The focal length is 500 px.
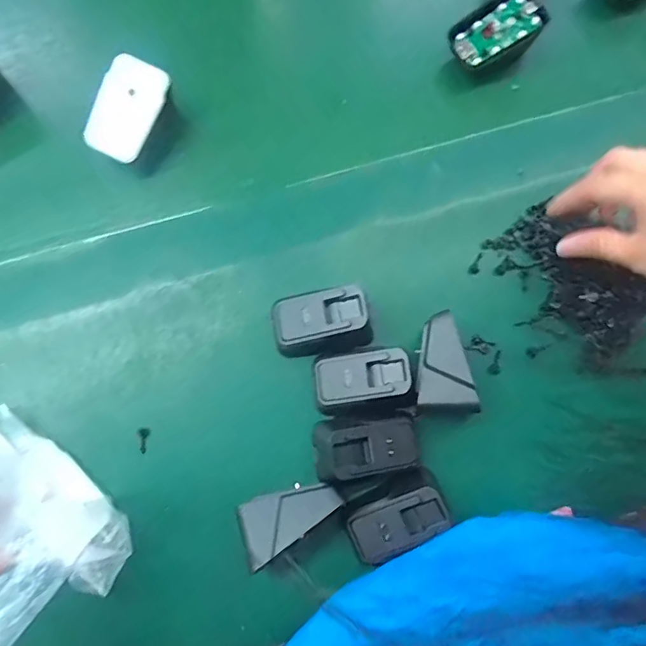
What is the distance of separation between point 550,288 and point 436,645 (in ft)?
0.841

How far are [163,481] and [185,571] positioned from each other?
2.29 inches

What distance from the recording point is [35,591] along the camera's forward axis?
267 millimetres

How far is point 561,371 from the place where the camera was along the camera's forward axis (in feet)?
1.180

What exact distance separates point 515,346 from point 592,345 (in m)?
0.055

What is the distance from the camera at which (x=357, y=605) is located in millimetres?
262

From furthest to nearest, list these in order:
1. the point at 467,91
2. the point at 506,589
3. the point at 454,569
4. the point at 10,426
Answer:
the point at 467,91, the point at 10,426, the point at 454,569, the point at 506,589

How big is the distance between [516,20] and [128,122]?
0.994 feet

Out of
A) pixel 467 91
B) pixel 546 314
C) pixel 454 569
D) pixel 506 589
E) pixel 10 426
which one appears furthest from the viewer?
pixel 467 91

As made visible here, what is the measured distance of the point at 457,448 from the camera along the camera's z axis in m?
0.348

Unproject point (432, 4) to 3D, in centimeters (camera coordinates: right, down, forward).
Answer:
(9.9, -29.0, 45.1)

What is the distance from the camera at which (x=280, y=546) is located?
285mm

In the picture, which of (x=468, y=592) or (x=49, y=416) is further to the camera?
(x=49, y=416)

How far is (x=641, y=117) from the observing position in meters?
0.447

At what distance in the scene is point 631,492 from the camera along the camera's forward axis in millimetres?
352

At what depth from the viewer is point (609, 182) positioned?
1.033 feet

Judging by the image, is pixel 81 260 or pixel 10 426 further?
pixel 81 260

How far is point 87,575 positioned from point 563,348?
35.3 centimetres

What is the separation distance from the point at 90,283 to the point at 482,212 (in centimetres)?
29.5

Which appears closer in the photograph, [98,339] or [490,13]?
[98,339]

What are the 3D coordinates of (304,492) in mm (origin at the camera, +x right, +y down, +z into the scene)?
(-11, 103, 301)

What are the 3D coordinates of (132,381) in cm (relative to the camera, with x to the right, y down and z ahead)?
(-13.0, 4.0, 33.9)

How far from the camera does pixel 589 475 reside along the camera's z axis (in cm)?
35.6
